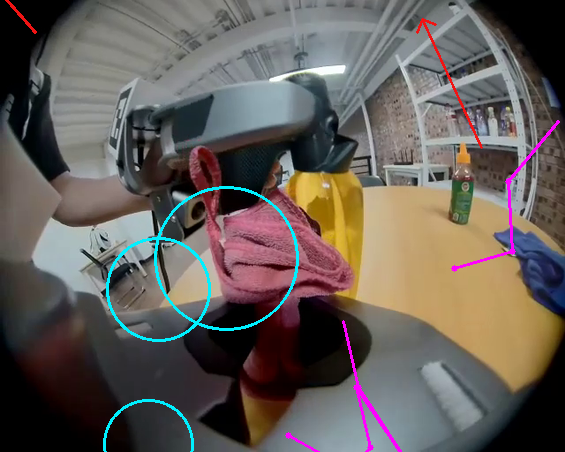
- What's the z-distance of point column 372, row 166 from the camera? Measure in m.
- 2.79 metres
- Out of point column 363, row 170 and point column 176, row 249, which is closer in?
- point column 176, row 249
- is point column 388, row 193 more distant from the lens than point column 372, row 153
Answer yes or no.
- no
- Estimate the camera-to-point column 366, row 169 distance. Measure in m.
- 3.05 metres
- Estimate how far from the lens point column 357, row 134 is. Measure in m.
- 3.22 metres
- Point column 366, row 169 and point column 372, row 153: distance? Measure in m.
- 0.47 metres
